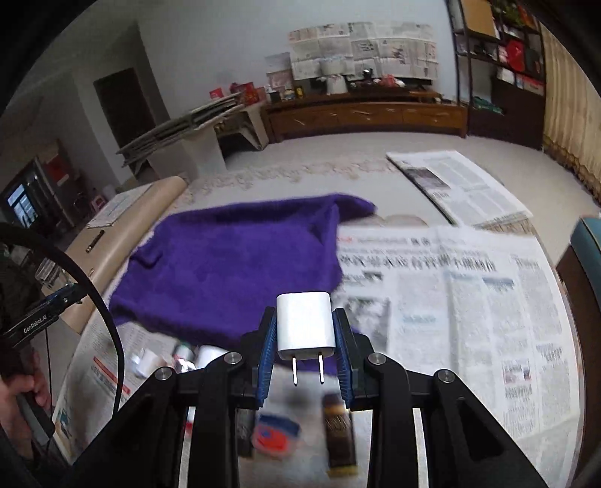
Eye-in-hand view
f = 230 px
[request] How far away does the white plug adapter located at 305,324 sit from the point where this was shot?
A. 0.10 m B. 0.16 m C. 0.26 m
[reply] A
[request] Tell me if the purple towel located at 233,270 is beyond 0.13 m from the camera.
A. Yes B. No
[reply] A
[request] Quick check: how far is the dark brown tube located at 340,428 from the white plug adapter located at 305,324?
A. 0.24 m B. 0.12 m
[reply] B
[request] Which one is less deep in the scene, point 205,134 or point 420,198?
A. point 205,134 B. point 420,198
[reply] B
[request] Is point 341,239 nearer to the camera than the dark brown tube located at 340,428, or the other way round?
A. the dark brown tube located at 340,428 B. point 341,239
[reply] A
[request] Relative to the camera, is point 201,250 farther off than point 302,147?
A. No B. Yes
[reply] A
